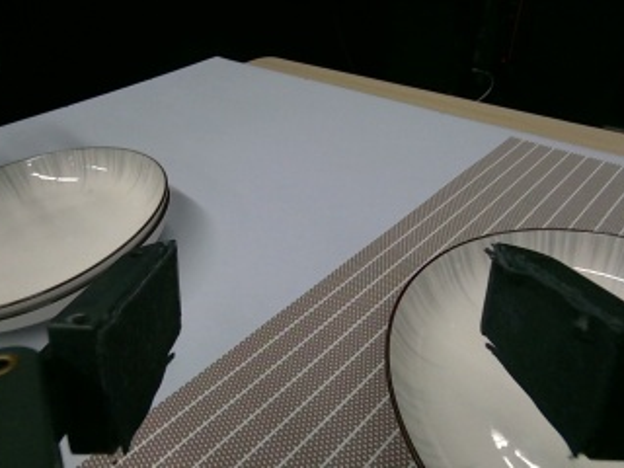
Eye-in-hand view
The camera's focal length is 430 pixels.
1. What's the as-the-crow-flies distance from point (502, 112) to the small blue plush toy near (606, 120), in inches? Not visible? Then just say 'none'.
none
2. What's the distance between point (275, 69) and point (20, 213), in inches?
16.4
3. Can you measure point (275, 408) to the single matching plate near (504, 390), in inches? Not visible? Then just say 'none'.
4.2
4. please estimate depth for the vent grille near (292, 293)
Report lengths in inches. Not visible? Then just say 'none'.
none
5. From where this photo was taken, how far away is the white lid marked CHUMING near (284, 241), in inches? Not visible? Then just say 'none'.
none
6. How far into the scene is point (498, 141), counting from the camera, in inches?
15.3
